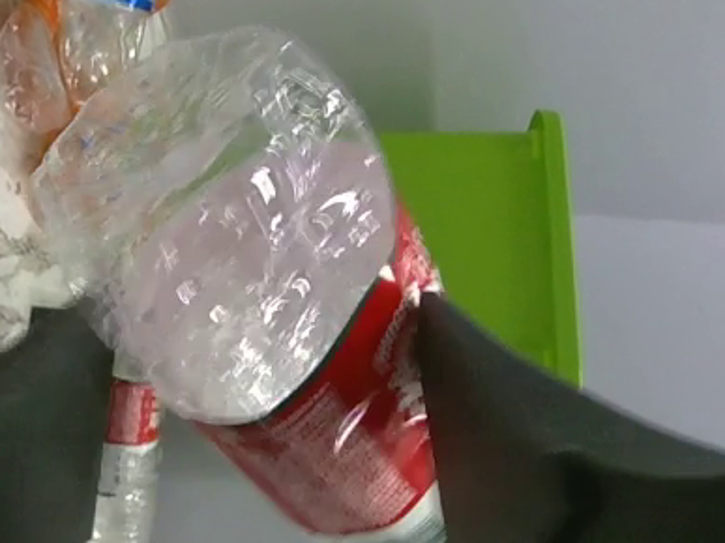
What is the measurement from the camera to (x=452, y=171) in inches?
26.50

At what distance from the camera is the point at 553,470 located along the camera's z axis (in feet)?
0.235

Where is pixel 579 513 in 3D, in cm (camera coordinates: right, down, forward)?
(1.8, 2.1, 6.6)

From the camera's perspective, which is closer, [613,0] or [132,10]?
[132,10]

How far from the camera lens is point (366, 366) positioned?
135 millimetres

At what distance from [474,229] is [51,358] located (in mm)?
557

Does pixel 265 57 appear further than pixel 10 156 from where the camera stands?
No

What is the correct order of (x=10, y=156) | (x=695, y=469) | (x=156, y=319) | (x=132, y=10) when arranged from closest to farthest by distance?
1. (x=695, y=469)
2. (x=156, y=319)
3. (x=132, y=10)
4. (x=10, y=156)

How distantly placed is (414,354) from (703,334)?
2.944 ft

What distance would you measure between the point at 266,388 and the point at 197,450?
77.0 cm

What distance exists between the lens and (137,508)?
0.554 meters

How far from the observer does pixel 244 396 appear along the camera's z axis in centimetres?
11.8

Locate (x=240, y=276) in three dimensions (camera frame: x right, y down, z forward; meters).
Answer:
(-0.019, 0.001, 0.116)

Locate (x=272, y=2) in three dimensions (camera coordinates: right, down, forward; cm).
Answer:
(-8.7, -26.2, 69.2)

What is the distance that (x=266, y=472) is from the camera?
0.463 feet

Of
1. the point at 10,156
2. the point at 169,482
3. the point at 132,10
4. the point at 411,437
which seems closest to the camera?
the point at 411,437

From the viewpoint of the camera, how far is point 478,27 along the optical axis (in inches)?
28.23

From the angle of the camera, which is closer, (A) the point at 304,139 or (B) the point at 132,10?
(A) the point at 304,139

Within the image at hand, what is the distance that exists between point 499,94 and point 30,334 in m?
0.748

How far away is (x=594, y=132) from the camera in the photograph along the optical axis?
856 millimetres

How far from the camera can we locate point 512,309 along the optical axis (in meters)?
0.612

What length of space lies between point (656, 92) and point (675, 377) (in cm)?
34.3

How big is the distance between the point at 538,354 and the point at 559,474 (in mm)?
539
